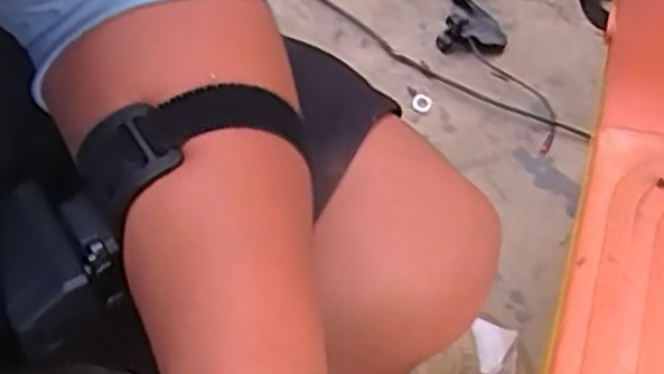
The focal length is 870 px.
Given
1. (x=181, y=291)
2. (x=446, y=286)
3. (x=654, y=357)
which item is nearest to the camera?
(x=181, y=291)

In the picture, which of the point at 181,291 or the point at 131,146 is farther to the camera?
the point at 131,146

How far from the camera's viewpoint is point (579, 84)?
1.00m

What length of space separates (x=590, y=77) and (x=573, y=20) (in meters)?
0.07

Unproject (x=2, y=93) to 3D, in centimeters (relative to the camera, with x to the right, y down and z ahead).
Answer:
(-14.8, -4.2, 40.0)

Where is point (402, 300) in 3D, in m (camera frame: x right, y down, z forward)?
(0.031, 0.050, 0.382)

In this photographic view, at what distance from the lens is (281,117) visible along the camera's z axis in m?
0.33

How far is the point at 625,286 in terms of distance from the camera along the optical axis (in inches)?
26.06

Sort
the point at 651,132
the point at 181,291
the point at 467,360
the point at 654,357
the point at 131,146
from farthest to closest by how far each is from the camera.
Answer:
the point at 467,360 → the point at 651,132 → the point at 654,357 → the point at 131,146 → the point at 181,291

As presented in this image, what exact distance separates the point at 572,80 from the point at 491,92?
0.329ft

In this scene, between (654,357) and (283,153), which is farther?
(654,357)

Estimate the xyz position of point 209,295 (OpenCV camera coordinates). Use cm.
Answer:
(-3.7, 3.3, 26.5)

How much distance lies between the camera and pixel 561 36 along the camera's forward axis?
1.02 meters

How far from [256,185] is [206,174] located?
0.02m

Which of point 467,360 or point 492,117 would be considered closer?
point 467,360

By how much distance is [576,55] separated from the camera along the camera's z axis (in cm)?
101.5

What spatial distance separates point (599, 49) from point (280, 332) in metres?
0.84

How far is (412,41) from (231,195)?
0.76 metres

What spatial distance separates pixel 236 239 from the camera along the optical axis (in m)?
0.28

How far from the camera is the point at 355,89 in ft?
1.42

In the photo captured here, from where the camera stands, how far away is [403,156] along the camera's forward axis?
40.6cm

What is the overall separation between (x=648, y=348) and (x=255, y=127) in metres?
0.43

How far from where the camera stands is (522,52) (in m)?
1.02
